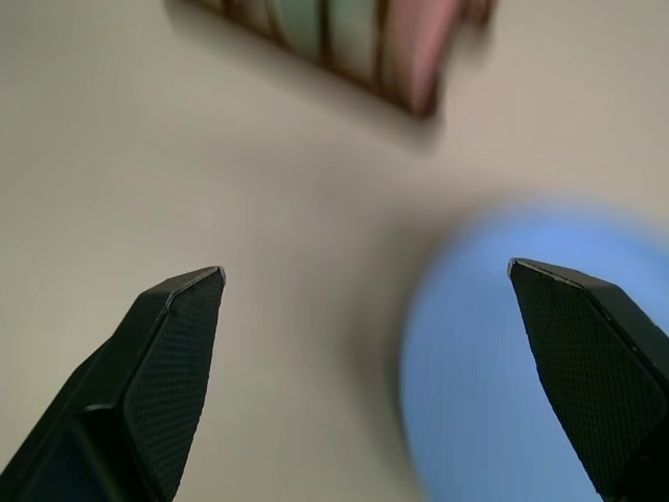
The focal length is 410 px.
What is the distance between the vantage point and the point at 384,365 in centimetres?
21.4

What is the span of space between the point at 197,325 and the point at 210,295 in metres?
0.012

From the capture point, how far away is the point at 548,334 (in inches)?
3.39

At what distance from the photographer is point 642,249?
23.7 cm

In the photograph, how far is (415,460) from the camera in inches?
7.34

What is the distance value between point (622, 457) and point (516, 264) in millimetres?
47

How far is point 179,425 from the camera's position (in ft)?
0.237

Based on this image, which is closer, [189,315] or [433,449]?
[189,315]

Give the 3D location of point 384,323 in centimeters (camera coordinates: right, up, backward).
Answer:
(2.9, -3.9, -22.3)

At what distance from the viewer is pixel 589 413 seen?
72mm

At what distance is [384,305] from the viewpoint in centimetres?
22.7

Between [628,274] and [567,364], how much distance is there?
20.3 centimetres

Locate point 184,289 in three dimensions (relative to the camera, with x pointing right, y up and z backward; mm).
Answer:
(-28, -7, -80)

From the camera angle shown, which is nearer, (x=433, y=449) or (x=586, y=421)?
(x=586, y=421)

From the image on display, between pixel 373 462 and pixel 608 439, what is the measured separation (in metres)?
0.147

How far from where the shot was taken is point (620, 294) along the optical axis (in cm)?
7.3

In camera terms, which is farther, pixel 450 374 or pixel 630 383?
pixel 450 374

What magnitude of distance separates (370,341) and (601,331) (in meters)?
0.155

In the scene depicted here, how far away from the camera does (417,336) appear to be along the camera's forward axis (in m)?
0.208

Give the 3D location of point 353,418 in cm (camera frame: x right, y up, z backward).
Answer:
(1.2, -8.2, -20.1)

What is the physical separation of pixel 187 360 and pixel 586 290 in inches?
2.95
